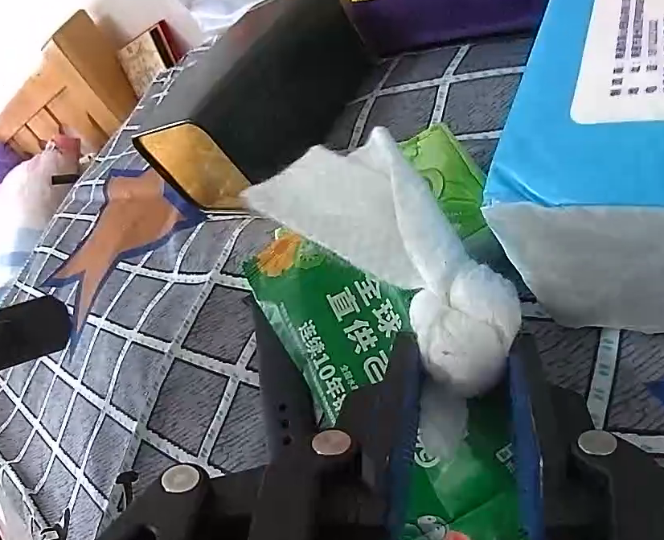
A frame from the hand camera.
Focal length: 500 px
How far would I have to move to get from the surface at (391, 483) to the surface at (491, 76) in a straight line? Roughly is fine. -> 19 centimeters
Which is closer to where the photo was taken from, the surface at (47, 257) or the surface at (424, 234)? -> the surface at (424, 234)
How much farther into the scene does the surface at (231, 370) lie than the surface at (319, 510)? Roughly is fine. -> 12 centimeters
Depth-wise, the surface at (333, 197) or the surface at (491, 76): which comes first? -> the surface at (333, 197)
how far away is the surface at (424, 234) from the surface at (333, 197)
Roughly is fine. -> 3 centimeters
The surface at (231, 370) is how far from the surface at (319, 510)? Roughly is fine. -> 12 centimeters
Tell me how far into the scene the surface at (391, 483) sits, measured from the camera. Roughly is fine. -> 8 centimeters
